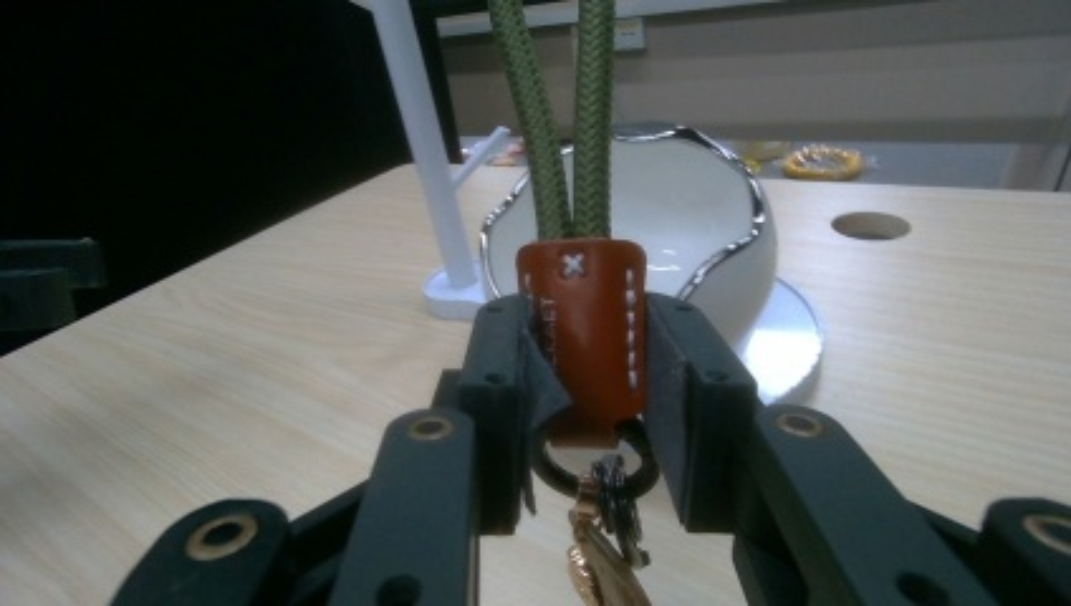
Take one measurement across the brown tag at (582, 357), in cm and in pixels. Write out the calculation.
Actual size ≈ 3.5 cm
Edge pixels: (582, 241), (582, 445)
Apparent size = 445 - 241 = 204 px
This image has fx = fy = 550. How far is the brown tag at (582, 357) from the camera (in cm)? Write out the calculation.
Depth = focal length * actual size / apparent size = 550 * 3.5 / 204 = 9.4 cm
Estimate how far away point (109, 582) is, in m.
0.229
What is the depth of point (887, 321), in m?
0.298
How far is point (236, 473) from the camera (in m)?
0.273
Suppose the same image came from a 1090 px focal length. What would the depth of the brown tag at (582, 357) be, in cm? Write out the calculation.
Depth = focal length * actual size / apparent size = 1090 * 3.5 / 204 = 18.7 cm
